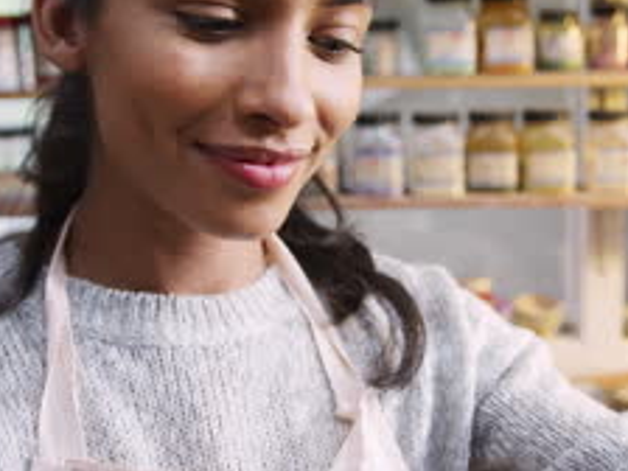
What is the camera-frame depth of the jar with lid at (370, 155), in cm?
213.7
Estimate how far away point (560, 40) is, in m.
2.09
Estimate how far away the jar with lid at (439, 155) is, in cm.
213.5
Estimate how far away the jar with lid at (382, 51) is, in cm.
214.6
